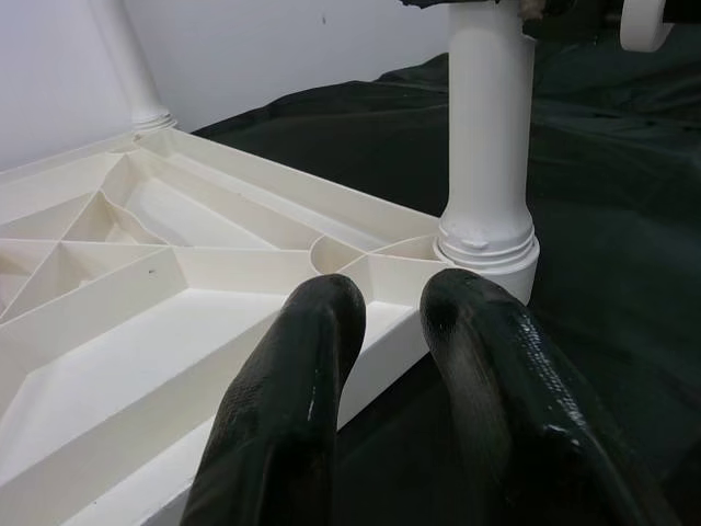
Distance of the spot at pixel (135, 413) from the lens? It's 17.6 centimeters away.
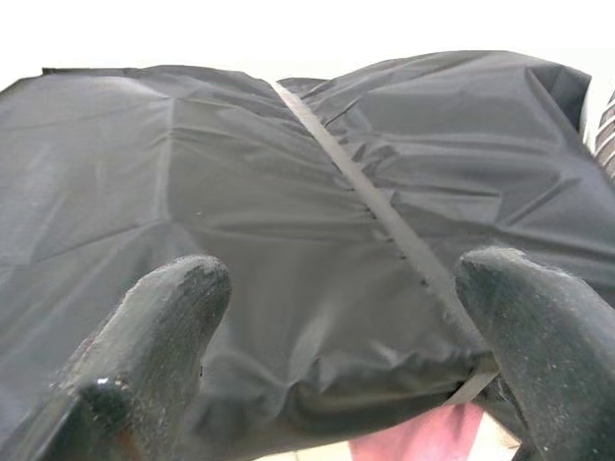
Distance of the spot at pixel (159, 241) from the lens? It's 18.2 centimeters away.
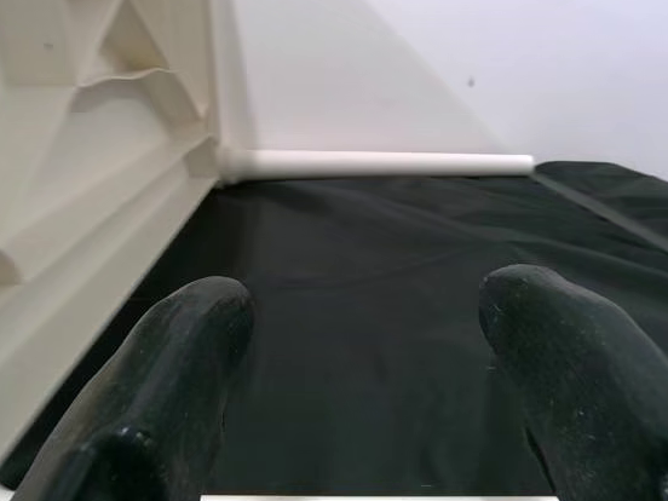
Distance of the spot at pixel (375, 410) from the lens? It's 21.4 centimeters away.
